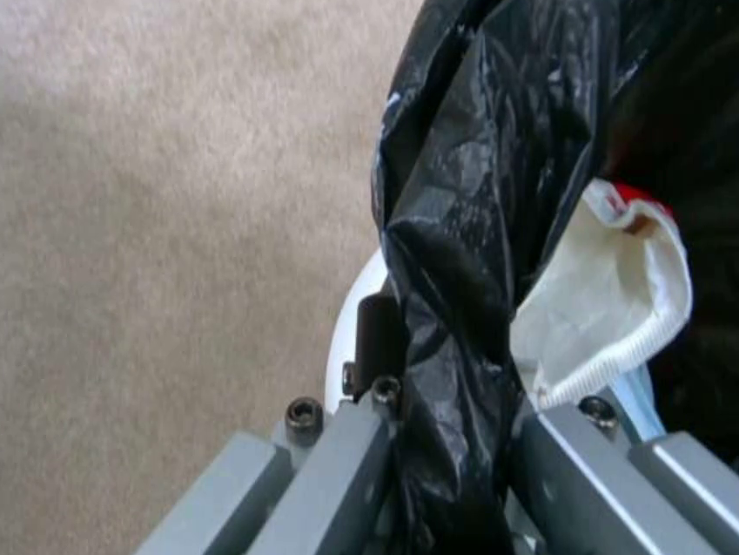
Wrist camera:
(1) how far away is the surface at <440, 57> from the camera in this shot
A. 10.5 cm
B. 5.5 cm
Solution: A. 10.5 cm
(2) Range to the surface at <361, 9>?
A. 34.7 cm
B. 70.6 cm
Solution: B. 70.6 cm
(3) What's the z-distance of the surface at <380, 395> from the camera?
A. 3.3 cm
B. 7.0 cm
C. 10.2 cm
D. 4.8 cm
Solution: C. 10.2 cm
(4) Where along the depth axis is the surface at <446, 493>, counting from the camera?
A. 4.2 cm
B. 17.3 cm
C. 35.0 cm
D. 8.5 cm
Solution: D. 8.5 cm
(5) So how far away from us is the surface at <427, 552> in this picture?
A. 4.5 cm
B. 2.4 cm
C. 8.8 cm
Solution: C. 8.8 cm
